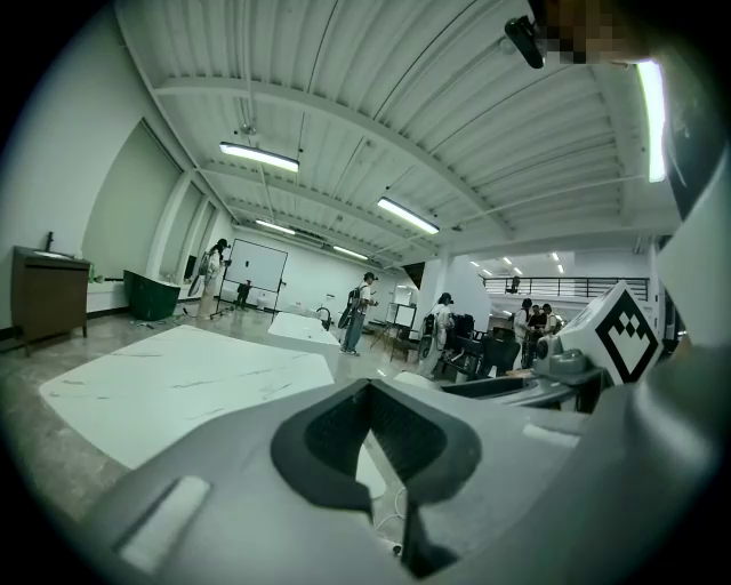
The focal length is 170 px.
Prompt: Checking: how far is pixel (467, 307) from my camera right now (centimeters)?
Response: The depth is 437.4 centimeters.

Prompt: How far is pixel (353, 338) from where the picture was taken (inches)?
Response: Pixel (353, 338) sits about 131.4 inches away.

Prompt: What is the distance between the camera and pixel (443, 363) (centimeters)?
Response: The camera is 322.3 centimeters from pixel (443, 363).

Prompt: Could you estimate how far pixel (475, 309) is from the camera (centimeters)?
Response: I'd estimate 453.5 centimeters.

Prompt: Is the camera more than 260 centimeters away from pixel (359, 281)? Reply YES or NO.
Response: YES

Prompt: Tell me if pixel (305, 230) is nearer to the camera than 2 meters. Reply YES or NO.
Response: NO

